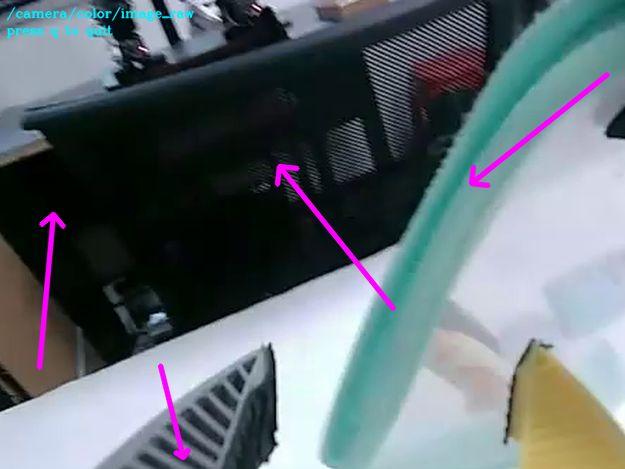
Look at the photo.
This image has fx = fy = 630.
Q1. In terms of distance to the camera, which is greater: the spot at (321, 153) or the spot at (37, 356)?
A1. The spot at (37, 356).

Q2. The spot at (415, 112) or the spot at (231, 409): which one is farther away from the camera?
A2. The spot at (415, 112).

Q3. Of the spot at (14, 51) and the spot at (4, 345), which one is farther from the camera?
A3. The spot at (14, 51).

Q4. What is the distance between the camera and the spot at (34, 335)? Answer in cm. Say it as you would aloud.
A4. One hundred twenty-eight centimetres.

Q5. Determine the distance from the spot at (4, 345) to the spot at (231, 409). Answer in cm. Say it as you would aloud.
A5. One hundred seventeen centimetres.

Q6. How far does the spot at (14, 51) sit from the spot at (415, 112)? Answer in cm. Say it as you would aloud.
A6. One hundred eighty-two centimetres.

